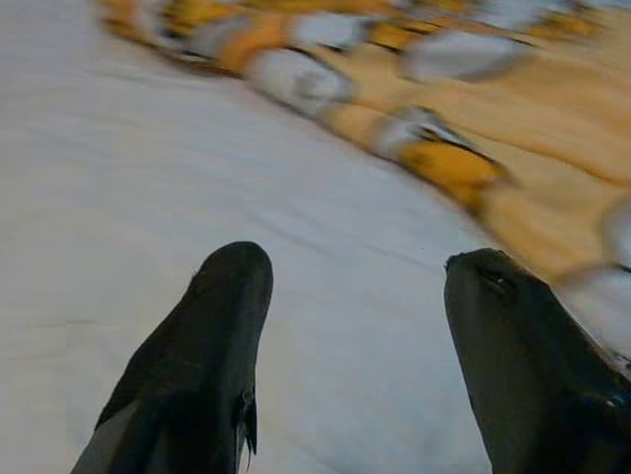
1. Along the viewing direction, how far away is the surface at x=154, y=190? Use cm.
41.1 cm.
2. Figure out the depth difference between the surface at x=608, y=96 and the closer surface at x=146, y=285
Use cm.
8.6 cm.
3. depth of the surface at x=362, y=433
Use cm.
26.3 cm.
